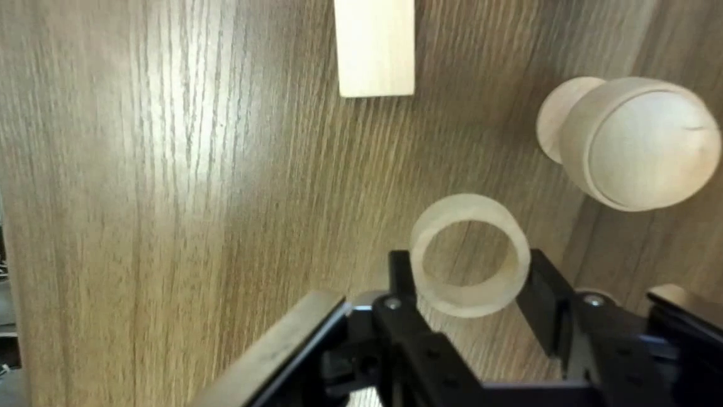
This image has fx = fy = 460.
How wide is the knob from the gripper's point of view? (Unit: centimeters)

4.7cm

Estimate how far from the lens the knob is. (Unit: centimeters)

14.7cm

